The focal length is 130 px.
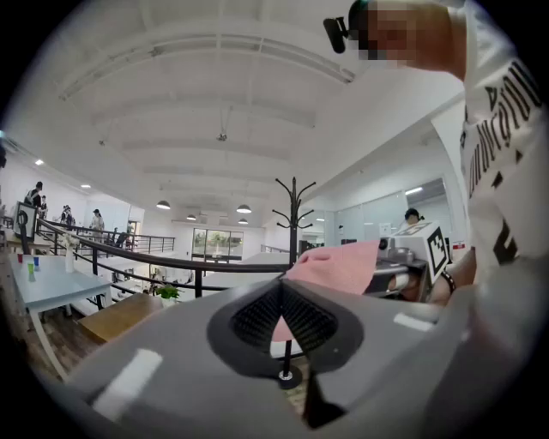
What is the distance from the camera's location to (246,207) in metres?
4.468

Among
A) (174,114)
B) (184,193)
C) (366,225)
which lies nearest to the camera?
(174,114)

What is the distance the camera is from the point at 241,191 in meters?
5.619

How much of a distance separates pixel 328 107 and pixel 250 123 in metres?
1.618

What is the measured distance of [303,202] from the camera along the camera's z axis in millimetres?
3058

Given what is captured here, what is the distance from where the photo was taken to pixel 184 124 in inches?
88.67

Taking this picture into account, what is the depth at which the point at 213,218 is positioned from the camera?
6.762 meters

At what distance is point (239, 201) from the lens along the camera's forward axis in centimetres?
637.6

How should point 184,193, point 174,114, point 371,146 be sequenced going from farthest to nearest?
point 184,193, point 174,114, point 371,146

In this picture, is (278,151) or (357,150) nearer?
(357,150)

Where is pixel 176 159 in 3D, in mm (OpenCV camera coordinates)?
(-3345, -1954, 3428)

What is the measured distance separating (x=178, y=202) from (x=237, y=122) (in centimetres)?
580.8

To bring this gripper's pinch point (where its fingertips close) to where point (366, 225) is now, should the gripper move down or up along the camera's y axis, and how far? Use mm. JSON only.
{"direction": "down", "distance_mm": 144}

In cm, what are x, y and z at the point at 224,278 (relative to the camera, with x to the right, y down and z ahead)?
(-104.1, 119.3, 230.6)

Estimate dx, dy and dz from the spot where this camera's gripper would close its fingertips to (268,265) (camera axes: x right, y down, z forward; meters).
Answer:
(-0.095, 0.401, 1.076)

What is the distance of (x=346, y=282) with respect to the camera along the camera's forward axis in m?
0.102

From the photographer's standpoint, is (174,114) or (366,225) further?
(366,225)

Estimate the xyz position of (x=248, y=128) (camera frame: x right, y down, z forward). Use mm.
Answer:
(-663, -2064, 2585)

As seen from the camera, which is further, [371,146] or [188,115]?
[188,115]

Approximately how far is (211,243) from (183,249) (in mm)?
1684

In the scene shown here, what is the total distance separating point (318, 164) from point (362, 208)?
2138 mm

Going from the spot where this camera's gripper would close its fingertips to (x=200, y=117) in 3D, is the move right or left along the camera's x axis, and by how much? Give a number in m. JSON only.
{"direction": "left", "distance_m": 1.689}

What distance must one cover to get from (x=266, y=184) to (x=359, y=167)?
395.7 centimetres

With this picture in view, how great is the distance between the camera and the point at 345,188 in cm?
370.3

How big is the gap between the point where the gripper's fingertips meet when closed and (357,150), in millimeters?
1761

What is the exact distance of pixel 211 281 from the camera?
2.183 metres

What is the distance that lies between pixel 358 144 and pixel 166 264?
2.380 m
